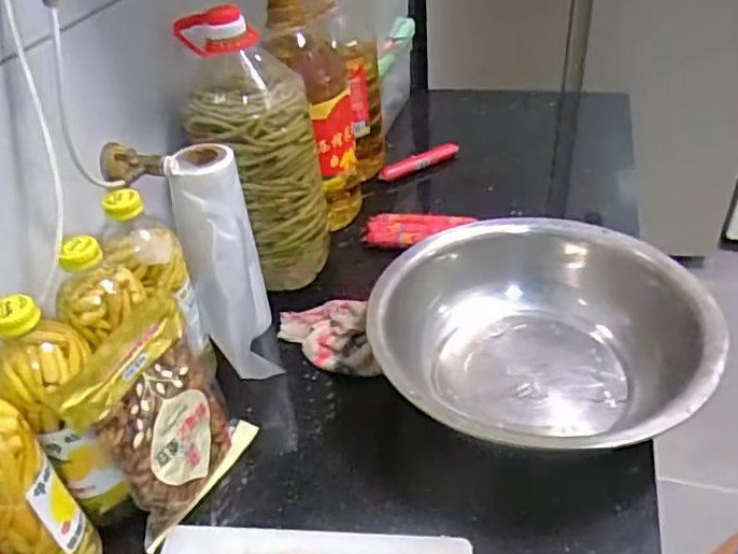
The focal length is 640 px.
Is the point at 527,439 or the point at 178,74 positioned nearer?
the point at 527,439

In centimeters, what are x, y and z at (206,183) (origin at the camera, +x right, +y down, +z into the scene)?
(-18.3, -10.5, 72.2)

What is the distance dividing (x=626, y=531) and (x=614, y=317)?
0.236 m

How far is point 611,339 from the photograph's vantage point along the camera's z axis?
2.443 ft

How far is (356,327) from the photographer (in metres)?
0.809

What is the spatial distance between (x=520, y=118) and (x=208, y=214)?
3.359 feet

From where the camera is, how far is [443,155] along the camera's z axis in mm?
1236

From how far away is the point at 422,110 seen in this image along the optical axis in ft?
4.780

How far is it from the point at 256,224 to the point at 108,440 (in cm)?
36.6

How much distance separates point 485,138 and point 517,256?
2.636 feet

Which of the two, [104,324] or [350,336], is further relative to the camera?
[350,336]

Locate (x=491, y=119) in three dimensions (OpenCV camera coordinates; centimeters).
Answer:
(28.8, -37.0, 154.4)

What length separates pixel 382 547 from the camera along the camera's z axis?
59.4 cm

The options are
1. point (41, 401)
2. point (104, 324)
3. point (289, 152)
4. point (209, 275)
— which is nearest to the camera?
point (41, 401)

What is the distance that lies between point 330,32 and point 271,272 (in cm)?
44.2

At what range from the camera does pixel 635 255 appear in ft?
2.565

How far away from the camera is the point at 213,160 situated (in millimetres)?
743

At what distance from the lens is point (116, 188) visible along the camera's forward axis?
0.682 m

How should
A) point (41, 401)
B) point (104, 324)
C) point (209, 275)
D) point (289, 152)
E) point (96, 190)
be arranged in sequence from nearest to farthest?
point (41, 401)
point (104, 324)
point (96, 190)
point (209, 275)
point (289, 152)

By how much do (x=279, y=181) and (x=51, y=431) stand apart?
1.366 feet

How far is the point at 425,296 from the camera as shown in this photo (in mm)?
815

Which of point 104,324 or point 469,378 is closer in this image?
point 104,324

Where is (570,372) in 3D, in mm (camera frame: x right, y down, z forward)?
(241, 115, 775)
